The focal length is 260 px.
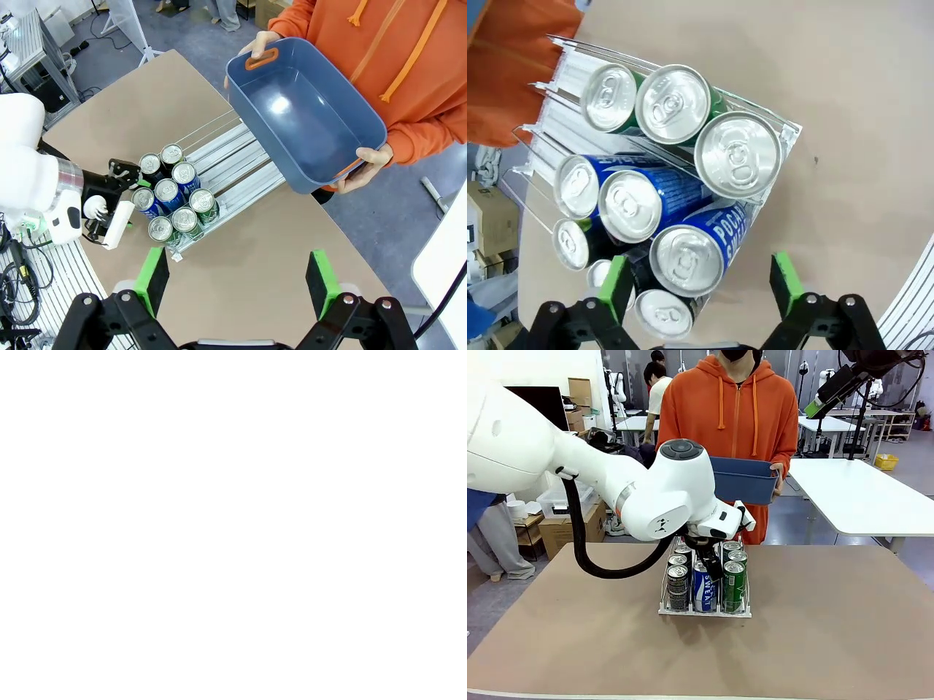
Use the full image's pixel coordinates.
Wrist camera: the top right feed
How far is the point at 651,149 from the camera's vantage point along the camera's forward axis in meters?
0.32

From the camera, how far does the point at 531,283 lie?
0.44 metres

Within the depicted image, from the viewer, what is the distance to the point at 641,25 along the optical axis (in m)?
0.32

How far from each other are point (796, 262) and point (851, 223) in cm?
7.9

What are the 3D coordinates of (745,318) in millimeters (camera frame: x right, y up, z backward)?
(58, -187, -306)

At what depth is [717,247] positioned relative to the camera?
16.4 cm

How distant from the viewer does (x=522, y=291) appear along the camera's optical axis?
457mm

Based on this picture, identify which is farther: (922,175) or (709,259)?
(922,175)

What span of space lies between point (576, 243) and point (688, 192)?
0.384ft

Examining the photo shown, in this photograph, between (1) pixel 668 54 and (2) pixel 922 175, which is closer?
(2) pixel 922 175

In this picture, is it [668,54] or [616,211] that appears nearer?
[616,211]

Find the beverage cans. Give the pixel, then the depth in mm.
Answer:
(687,258), 169 mm

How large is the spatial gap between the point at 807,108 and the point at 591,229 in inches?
10.05

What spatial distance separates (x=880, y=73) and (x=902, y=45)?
0.184ft

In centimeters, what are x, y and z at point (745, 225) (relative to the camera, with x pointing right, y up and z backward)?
(4.4, -5.0, -26.0)

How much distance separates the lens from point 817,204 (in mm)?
272

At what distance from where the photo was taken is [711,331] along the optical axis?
323mm

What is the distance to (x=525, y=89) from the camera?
416mm
